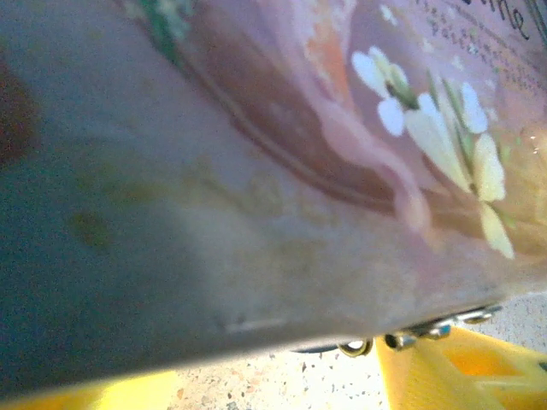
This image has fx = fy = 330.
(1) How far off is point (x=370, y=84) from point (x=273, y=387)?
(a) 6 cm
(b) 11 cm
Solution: b
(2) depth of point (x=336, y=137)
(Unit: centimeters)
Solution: 4 cm
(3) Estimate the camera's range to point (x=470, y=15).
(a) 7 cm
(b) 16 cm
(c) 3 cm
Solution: a
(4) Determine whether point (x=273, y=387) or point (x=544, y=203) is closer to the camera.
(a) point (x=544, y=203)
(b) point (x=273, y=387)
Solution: a
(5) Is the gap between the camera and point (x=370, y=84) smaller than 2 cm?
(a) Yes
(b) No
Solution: b
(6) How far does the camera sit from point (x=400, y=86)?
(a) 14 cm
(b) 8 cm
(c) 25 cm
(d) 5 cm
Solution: d
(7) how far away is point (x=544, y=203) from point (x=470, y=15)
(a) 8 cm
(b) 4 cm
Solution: b
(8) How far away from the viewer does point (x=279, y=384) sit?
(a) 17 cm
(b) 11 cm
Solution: b
